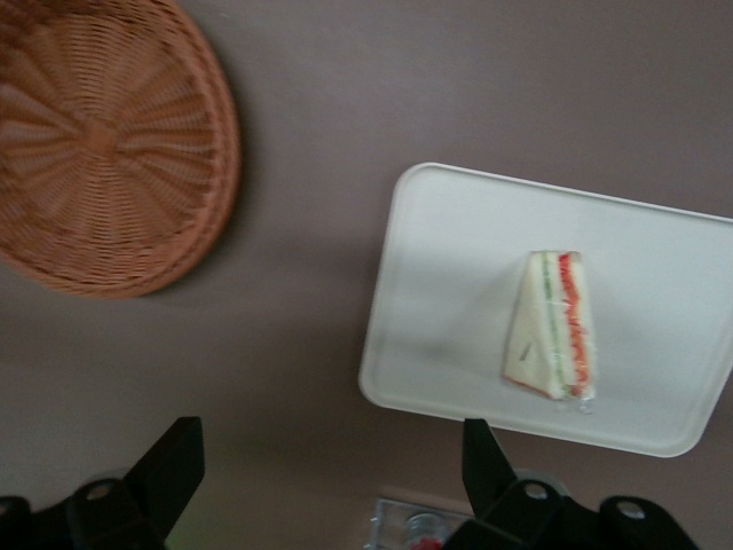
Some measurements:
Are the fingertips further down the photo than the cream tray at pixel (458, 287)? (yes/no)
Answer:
Yes
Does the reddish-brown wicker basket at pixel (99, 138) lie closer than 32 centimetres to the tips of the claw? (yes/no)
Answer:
No
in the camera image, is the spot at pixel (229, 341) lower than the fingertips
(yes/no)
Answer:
No
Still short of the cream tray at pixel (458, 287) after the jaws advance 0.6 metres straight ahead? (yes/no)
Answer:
No
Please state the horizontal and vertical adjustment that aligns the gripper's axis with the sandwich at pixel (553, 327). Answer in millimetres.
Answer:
174 right; 25 down
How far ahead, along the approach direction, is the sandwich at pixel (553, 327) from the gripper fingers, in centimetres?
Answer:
22.1
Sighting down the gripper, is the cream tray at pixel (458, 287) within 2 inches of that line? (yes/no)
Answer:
No
